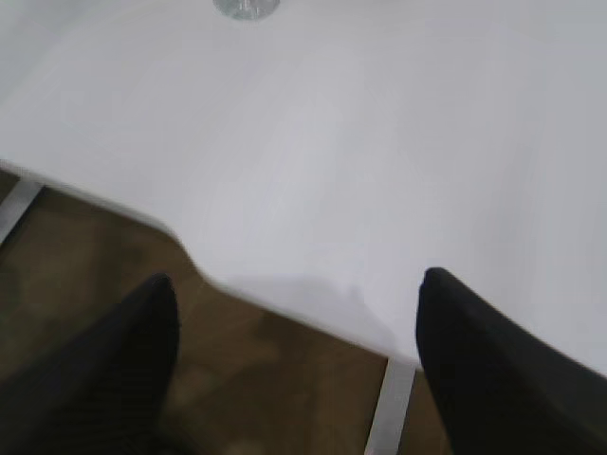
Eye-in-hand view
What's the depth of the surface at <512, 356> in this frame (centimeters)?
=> Its depth is about 8.0 cm.
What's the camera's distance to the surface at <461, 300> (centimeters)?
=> About 10.1 cm from the camera.
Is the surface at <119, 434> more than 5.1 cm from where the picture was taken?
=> Yes.
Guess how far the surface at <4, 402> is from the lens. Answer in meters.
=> It's roughly 0.066 m from the lens.
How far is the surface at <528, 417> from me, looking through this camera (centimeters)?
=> Roughly 7.0 cm.
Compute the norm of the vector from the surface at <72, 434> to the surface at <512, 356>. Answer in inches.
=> Best guess: 2.7 in.
